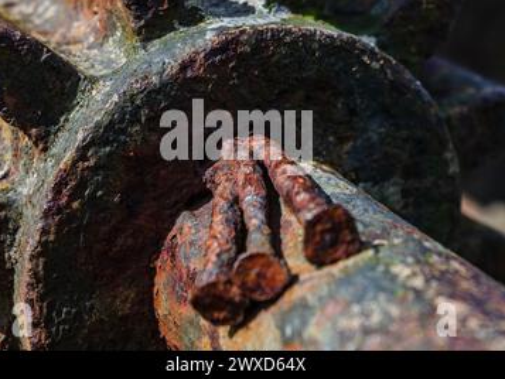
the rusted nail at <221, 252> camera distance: 43.5 cm
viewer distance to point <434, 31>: 57.7 cm
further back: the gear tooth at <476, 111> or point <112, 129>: The gear tooth at <476, 111>
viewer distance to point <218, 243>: 43.8 cm
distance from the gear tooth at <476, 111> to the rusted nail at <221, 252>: 21.1 cm
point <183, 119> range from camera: 49.1 cm
